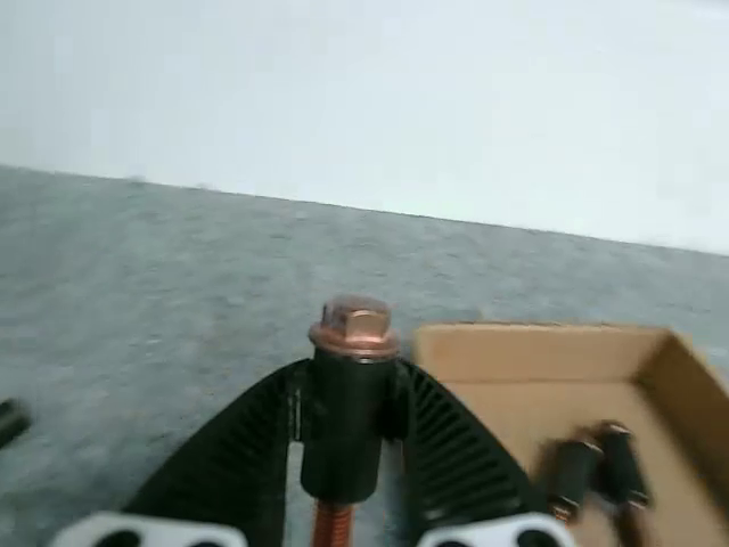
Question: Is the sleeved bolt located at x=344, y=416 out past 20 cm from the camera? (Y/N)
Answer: N

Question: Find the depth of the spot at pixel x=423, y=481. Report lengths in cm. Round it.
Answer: approximately 9 cm

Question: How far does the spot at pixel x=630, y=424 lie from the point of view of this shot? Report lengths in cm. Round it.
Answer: approximately 27 cm

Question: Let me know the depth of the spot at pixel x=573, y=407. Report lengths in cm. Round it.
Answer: approximately 28 cm

